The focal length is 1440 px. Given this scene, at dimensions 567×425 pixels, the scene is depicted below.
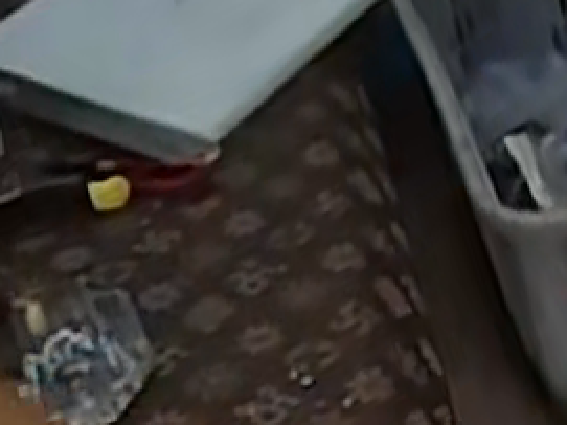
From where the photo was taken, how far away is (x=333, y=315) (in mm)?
689

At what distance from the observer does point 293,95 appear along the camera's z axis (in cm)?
87.7

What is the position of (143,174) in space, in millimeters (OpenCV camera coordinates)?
(-80, -22, 827)

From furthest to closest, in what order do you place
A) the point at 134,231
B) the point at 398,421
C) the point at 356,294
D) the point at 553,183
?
the point at 553,183, the point at 134,231, the point at 356,294, the point at 398,421

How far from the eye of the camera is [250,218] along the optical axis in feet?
2.536

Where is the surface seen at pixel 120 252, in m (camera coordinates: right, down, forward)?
(-0.087, 0.021, 0.777)

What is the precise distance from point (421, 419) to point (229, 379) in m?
0.094

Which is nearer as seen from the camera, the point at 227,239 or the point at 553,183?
the point at 227,239

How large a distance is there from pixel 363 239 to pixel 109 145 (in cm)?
17.8

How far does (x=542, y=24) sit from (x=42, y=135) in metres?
1.203

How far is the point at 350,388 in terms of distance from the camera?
2.124ft

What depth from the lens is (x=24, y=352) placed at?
2.275 ft

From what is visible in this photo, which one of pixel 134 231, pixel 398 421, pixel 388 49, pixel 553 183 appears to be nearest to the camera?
pixel 398 421

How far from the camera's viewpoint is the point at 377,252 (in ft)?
2.480

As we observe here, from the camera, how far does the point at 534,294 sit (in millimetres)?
1474

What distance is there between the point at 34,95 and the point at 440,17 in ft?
3.452

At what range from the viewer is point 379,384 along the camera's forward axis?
64.4 cm

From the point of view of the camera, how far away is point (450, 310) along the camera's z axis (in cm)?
156.1

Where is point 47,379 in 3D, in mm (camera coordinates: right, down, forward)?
(-112, 79, 689)

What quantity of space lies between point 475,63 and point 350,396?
1341mm

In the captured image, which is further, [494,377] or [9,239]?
[494,377]

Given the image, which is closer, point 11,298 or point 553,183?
point 11,298

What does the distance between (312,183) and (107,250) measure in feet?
0.385
